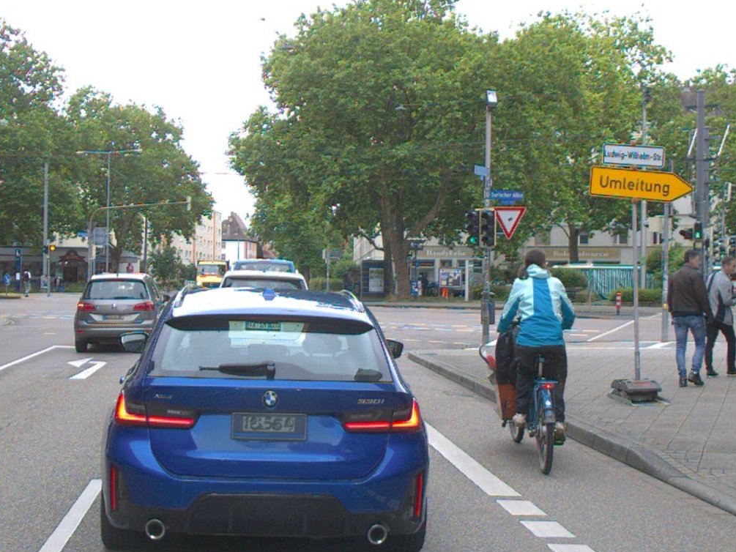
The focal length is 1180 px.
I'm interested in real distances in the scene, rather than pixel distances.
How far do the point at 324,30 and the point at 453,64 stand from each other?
7.92 m

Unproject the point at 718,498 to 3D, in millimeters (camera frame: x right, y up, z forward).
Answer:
(2558, -1546, 8844)

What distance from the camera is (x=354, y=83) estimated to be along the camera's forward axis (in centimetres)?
6820

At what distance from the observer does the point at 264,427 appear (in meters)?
5.75

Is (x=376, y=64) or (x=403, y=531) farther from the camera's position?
(x=376, y=64)

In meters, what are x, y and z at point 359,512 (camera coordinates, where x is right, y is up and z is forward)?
(-0.04, -1.07, 5.65)

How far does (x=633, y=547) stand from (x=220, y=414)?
2781 millimetres

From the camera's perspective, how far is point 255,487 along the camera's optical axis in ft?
18.5

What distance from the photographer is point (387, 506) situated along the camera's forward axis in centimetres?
574

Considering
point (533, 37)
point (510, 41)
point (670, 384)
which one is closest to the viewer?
point (670, 384)

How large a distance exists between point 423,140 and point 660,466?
62.8 meters

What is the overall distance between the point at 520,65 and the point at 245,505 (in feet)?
217

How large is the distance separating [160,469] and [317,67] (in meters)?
64.4

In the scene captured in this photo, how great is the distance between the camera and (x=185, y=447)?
5705mm

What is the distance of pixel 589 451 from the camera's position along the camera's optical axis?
1131cm

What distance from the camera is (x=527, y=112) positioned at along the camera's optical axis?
68.5 metres

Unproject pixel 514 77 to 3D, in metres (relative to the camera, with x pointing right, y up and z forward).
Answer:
(8.63, 11.17, 70.76)

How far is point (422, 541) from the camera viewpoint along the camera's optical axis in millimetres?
5942

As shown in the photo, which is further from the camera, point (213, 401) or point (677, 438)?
point (677, 438)

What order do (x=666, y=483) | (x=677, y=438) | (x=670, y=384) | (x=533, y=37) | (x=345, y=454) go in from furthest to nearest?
(x=533, y=37), (x=670, y=384), (x=677, y=438), (x=666, y=483), (x=345, y=454)

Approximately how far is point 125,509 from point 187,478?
1.09ft

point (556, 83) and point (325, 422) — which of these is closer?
point (325, 422)

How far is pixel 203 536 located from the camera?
560 cm
